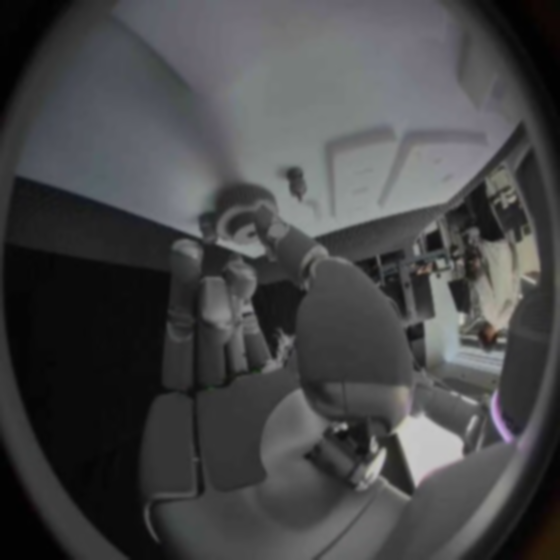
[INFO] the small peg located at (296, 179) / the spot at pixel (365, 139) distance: 6cm
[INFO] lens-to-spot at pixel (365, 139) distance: 8cm
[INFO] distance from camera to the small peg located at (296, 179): 11cm
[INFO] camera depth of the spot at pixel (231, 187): 12cm
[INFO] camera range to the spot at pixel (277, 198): 15cm
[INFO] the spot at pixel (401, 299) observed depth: 102cm
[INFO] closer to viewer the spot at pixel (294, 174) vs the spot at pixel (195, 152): The spot at pixel (195, 152)
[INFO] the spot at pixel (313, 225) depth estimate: 22cm
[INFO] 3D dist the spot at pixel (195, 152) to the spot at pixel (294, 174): 7cm
